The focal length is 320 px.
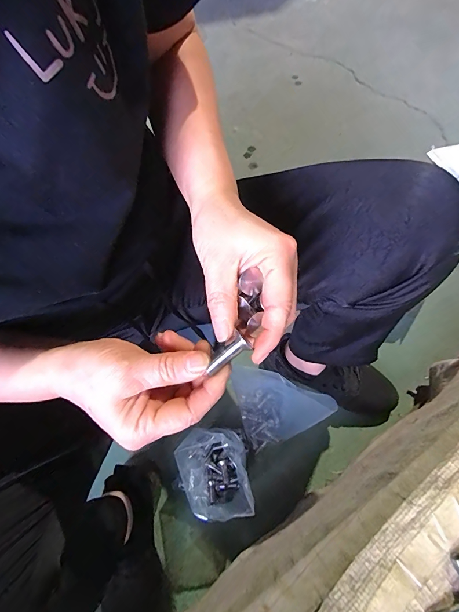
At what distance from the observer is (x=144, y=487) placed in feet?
1.693

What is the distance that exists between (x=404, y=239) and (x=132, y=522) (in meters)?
0.512

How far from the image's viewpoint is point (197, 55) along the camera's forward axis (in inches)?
11.23

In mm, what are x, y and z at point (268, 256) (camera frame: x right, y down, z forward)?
(26, -32, 211)

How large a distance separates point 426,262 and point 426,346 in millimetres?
459

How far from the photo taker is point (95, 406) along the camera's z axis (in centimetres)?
20.4

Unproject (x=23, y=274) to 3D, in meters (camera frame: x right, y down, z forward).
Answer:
(-0.127, -0.019, 0.199)

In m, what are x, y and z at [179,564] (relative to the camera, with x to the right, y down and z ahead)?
(-0.083, 0.430, 0.538)

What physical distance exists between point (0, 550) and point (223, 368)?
217 millimetres

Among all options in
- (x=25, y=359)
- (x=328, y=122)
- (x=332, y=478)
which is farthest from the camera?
(x=328, y=122)

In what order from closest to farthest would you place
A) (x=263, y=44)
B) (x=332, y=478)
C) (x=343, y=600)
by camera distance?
(x=343, y=600)
(x=332, y=478)
(x=263, y=44)

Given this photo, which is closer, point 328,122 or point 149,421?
point 149,421

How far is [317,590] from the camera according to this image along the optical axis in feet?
0.894

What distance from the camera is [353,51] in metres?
1.045

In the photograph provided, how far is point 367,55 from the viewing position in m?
1.014

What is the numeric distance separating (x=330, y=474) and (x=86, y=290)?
0.524m

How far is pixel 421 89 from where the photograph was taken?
956 mm

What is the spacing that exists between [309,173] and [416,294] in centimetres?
15.5

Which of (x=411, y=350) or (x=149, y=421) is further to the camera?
(x=411, y=350)

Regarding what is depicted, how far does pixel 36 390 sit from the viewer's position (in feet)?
0.755

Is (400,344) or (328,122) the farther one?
(328,122)

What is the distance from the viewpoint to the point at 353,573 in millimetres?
257

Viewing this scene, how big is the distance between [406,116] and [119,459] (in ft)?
3.555
